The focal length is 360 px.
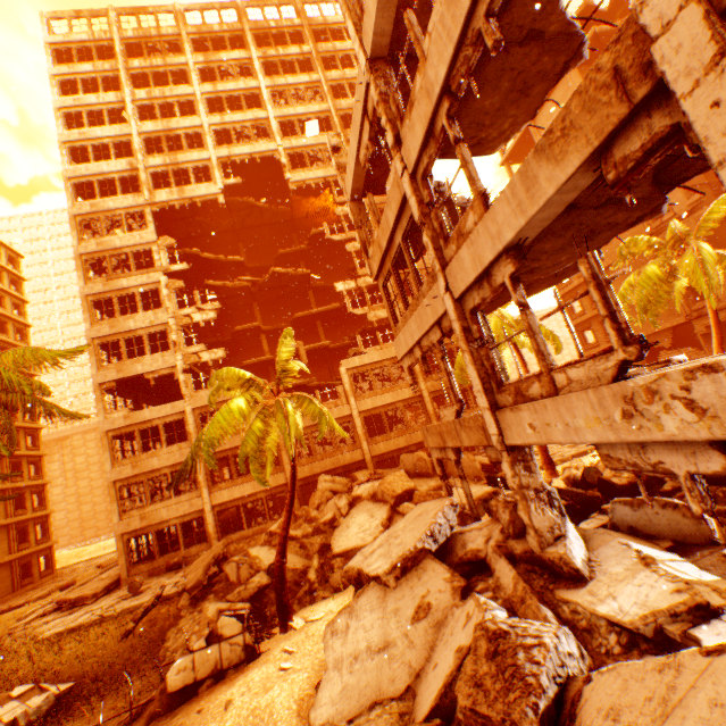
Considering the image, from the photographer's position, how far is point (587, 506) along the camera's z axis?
10221 millimetres

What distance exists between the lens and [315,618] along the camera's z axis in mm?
10342

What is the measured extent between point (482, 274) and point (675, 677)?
5337 millimetres

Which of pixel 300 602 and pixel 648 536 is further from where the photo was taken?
pixel 300 602

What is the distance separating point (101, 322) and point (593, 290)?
27464 mm

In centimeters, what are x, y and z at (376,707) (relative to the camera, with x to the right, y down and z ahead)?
(21, 524, 553)

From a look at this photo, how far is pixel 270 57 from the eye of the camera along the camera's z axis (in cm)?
3014

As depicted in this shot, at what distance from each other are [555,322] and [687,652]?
86533mm

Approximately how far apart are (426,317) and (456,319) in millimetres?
1705

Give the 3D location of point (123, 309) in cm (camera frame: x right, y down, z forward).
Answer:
(-1789, -398, 2720)

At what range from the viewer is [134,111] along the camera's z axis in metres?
27.3

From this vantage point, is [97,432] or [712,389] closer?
[712,389]

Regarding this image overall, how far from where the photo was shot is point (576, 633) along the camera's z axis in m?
5.18

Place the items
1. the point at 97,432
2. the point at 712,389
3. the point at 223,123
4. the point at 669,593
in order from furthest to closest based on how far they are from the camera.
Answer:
the point at 97,432, the point at 223,123, the point at 669,593, the point at 712,389

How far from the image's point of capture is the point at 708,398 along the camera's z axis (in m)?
3.24

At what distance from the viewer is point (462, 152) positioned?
20.2 ft

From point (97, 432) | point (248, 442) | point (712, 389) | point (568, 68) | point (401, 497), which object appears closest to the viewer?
point (712, 389)

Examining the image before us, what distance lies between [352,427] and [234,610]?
1382 centimetres

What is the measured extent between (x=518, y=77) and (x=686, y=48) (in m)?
4.79

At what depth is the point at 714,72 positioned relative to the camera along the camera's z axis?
8.56 ft

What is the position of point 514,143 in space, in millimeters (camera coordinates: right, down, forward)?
(14920, -21611, 35850)

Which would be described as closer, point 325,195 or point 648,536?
point 648,536

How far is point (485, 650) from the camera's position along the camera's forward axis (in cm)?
429
